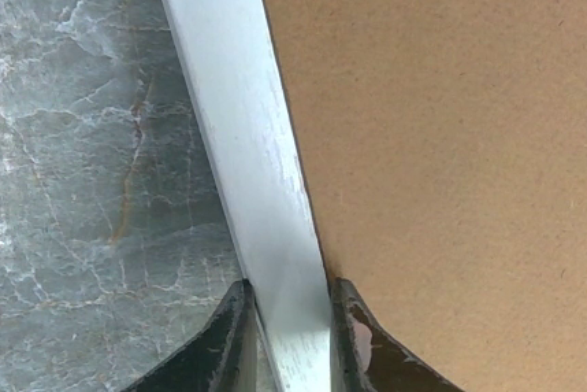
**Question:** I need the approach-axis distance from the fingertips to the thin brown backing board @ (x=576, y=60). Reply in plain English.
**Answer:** That'd be 4.5 cm.

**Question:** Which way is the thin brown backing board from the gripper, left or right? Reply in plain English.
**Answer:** It's right for the thin brown backing board.

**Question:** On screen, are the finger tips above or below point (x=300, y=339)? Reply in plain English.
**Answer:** The finger tips appear above point (x=300, y=339) in the photo.

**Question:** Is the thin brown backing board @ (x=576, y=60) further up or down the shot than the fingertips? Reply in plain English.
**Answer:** In the shot, the thin brown backing board @ (x=576, y=60) appears further up.

